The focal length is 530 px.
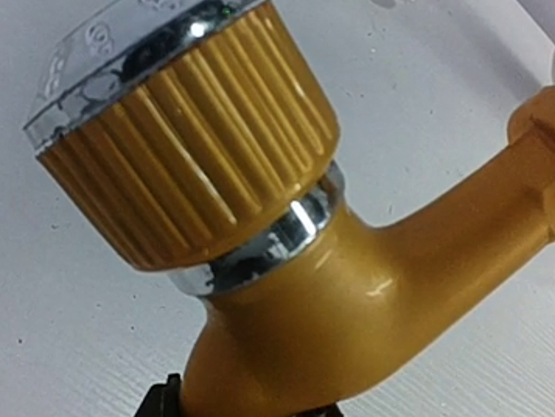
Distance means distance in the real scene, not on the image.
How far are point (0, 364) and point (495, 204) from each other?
0.201 meters

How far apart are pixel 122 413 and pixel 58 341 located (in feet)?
0.138

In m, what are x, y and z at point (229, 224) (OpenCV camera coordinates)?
(-0.006, 0.002, 0.062)

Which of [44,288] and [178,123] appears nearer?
[178,123]

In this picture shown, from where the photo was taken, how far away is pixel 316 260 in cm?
7.0

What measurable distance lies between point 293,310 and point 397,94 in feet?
1.128

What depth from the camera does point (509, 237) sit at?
8.0cm

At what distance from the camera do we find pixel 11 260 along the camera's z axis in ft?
0.697

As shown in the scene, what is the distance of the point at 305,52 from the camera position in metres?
0.352

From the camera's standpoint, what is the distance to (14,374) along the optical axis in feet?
0.650

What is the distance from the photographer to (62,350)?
0.697ft

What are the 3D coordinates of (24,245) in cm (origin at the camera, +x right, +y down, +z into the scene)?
(-11.2, 1.9, 21.7)

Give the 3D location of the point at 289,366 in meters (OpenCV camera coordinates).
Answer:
(0.002, 0.023, 0.076)

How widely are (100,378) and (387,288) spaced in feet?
0.591

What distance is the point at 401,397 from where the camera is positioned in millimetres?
299

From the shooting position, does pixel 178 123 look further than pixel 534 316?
No

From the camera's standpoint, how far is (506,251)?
80mm

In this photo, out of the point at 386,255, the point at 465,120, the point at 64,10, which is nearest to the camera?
the point at 386,255

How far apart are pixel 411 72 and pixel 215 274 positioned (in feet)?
1.248

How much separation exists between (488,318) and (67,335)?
0.935 ft

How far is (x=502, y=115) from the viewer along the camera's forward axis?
0.468 meters

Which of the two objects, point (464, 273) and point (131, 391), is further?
point (131, 391)

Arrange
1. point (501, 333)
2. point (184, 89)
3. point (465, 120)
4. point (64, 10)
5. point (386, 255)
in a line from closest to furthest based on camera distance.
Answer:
point (184, 89), point (386, 255), point (64, 10), point (501, 333), point (465, 120)
